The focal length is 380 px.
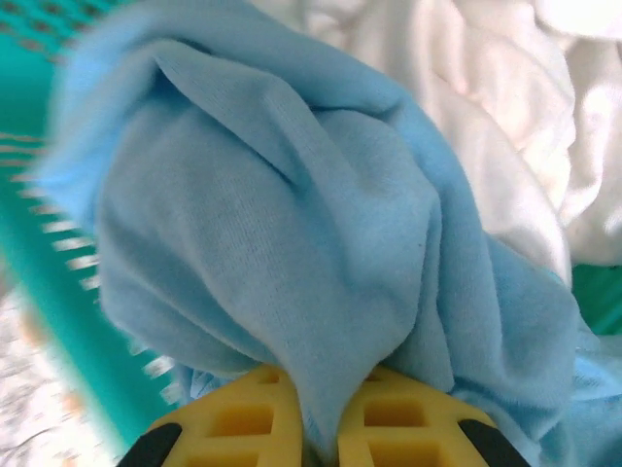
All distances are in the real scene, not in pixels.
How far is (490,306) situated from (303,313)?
4.0cm

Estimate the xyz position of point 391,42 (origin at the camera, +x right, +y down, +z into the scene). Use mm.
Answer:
(26, -65, 128)

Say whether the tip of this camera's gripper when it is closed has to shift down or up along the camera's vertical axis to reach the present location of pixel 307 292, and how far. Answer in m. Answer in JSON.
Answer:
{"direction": "up", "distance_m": 0.025}

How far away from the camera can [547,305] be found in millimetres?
86

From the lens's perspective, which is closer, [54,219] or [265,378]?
[265,378]

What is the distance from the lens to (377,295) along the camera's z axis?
0.072m

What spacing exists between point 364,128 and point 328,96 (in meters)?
0.012

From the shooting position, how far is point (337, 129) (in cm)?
7.9

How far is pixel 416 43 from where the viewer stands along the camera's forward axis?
0.121m

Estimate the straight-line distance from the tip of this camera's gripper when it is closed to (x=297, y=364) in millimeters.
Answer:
32

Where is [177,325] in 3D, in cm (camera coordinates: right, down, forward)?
(-3.1, 2.1, 8.5)

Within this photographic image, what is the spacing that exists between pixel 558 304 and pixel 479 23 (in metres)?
0.093

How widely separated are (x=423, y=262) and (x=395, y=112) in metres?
0.033

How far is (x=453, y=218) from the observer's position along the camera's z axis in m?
0.080

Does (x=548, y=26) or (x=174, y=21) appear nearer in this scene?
(x=174, y=21)

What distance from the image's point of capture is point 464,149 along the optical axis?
11.4 centimetres

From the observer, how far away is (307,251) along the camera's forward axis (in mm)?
70

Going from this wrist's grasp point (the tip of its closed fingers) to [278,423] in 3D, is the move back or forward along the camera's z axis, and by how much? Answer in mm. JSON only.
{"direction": "back", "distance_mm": 30}

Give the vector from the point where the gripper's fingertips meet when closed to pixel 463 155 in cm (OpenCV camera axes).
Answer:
(4.4, -5.9, 2.1)

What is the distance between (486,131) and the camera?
0.373 feet

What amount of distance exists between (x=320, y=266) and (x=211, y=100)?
1.52 inches

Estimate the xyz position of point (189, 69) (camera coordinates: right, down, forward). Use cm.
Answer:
(-2.5, -3.3, 7.6)

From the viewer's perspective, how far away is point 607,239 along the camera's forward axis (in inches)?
5.53

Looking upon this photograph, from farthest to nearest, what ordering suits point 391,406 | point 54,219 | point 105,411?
point 54,219
point 105,411
point 391,406

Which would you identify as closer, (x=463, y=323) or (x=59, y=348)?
(x=463, y=323)

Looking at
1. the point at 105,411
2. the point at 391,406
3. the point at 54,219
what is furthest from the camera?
the point at 54,219
